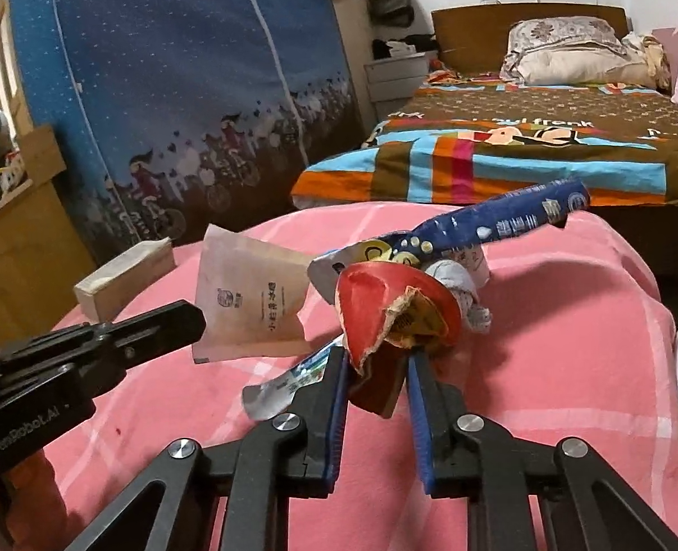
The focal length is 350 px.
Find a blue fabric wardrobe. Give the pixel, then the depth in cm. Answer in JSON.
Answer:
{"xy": [180, 61], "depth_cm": 80.8}

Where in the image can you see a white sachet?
(286, 387)

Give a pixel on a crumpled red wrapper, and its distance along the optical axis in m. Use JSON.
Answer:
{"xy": [393, 302], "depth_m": 0.116}

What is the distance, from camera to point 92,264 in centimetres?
87.2

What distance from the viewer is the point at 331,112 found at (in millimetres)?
1554

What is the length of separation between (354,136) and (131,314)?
1767 mm

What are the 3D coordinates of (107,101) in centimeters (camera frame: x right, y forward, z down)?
(-61.3, 65.9, -43.6)

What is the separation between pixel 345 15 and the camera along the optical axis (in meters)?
1.704

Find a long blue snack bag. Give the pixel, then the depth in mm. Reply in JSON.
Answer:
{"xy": [511, 221], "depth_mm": 144}

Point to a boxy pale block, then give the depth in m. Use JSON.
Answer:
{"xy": [123, 274], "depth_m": 0.332}

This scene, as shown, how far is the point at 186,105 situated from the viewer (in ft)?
2.842

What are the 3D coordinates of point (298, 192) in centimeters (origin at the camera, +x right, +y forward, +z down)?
(-8.8, 72.5, -17.8)

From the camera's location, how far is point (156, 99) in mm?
779

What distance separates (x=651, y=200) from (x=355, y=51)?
199.1 cm

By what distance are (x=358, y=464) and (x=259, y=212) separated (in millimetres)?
1132

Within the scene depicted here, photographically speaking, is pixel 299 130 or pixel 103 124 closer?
pixel 103 124

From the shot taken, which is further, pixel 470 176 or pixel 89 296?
pixel 470 176

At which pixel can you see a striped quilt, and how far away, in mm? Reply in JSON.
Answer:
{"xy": [533, 150], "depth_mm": 543}

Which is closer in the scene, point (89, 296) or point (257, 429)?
point (257, 429)

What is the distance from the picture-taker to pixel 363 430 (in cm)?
13.9

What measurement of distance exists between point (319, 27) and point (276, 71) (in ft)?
1.775

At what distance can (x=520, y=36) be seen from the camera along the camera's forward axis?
4.924ft

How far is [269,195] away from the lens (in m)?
1.213
